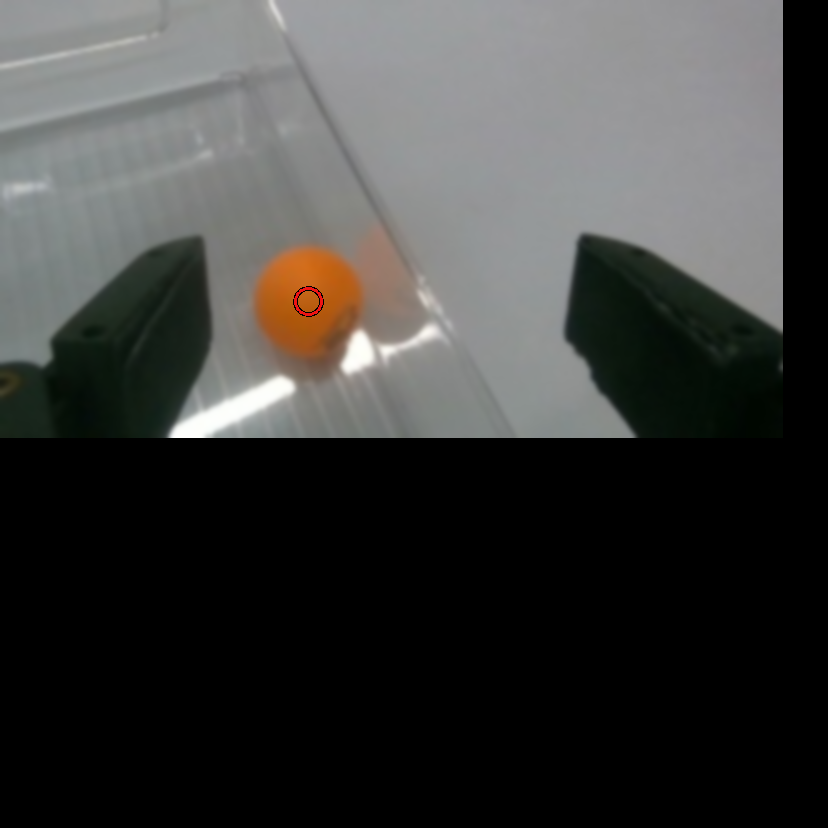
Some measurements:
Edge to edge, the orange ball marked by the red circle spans four centimetres.
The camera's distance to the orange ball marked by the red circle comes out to seventeen centimetres.
